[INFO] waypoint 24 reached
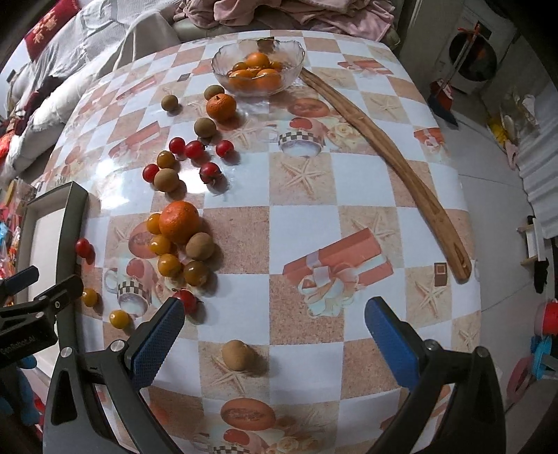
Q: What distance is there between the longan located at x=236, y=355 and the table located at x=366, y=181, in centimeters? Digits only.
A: 20.6
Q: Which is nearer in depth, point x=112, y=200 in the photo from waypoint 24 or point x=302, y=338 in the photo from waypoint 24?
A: point x=302, y=338 in the photo from waypoint 24
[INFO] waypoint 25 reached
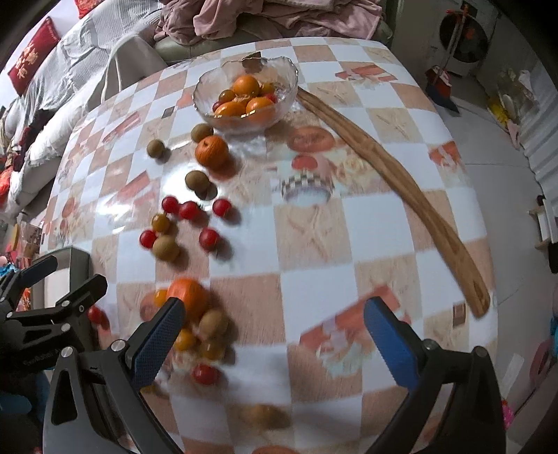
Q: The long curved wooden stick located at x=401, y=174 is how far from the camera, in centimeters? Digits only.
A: 18.4
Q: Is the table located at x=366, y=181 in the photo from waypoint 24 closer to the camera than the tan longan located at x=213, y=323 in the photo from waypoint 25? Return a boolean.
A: false
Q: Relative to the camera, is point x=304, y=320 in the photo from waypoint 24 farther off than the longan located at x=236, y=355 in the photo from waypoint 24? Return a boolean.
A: true
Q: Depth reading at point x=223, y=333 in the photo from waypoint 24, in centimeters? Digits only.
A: 17.5
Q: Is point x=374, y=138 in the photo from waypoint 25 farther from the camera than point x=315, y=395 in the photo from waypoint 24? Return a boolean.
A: true
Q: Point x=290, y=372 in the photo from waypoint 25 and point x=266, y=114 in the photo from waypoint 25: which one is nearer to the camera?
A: point x=290, y=372 in the photo from waypoint 25
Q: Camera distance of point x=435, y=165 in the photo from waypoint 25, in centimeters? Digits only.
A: 19.1
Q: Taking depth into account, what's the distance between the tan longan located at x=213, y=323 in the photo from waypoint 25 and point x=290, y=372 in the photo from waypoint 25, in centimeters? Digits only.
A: 8.1
